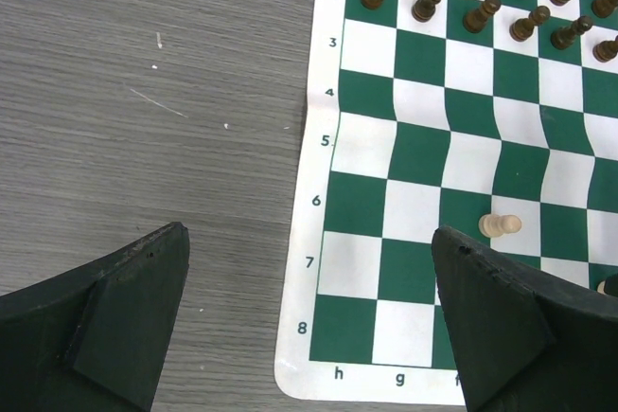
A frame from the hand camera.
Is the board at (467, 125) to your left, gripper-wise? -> No
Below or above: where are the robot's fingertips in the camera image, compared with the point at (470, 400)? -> The robot's fingertips appear above the point at (470, 400) in the camera image.
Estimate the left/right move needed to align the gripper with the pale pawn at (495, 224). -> To line the gripper up with the pale pawn at (495, 224), it needs to move 4.5 inches right.
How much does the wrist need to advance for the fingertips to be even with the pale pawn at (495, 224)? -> The gripper's remaining advance to be level with the pale pawn at (495, 224) is 2.5 inches.
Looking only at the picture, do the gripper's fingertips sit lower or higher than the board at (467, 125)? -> The gripper's fingertips are lower in the picture.
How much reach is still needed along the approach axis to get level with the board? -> The forward distance from the fingertips along the gripper's pointing direction to the board is 4.9 inches.
